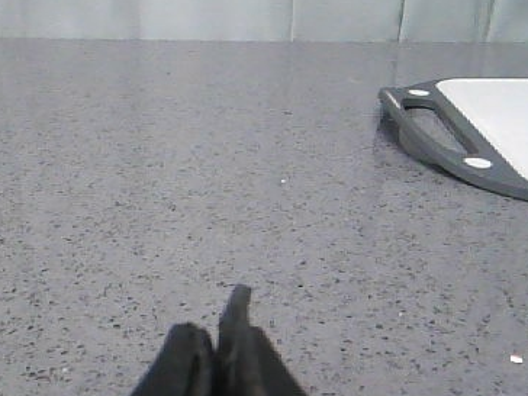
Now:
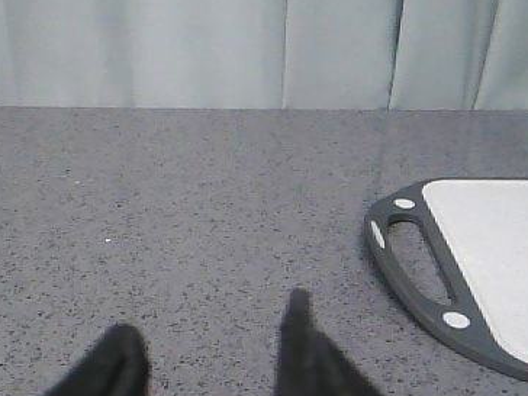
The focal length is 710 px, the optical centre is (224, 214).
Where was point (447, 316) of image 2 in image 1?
[468, 160]
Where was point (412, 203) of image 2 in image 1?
[427, 92]
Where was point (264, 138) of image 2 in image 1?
[273, 60]
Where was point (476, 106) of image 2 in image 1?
[487, 38]
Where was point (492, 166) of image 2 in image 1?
[507, 76]
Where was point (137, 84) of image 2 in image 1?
[143, 19]
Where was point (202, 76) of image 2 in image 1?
[209, 9]
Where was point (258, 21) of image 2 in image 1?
out of view
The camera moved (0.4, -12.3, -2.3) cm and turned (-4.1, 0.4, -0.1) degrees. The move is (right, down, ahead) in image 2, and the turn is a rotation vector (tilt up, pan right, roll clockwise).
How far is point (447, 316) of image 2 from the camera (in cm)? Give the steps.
Same point in image 1: (468, 160)
Lens distortion: small
With the camera's turn undone = (468, 160) rotated by (4.1, -0.4, 0.1) degrees = (465, 109)
Shift in y = 109 - 316 = -207 px
Pixels from centre = 109 - 214 = -105 px
Depth = (focal length * move down - pixels from centre * move ahead) / shift = (710 * (-12.3) - (-105) * (-2.3)) / (-207) = (-8733 - 241.5) / (-207) = -8974.5 / (-207) = 43.4 cm
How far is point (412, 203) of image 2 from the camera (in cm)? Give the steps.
Same point in image 1: (427, 92)
Lens distortion: small
With the camera's turn undone = (427, 92) rotated by (4.1, -0.4, 0.1) degrees = (425, 40)
Shift in y = 40 - 203 = -163 px
Pixels from centre = 40 - 214 = -174 px
Depth = (focal length * move down - pixels from centre * move ahead) / shift = (710 * (-12.3) - (-174) * (-2.3)) / (-163) = (-8733 - 400.2) / (-163) = -9133.2 / (-163) = 56.0 cm
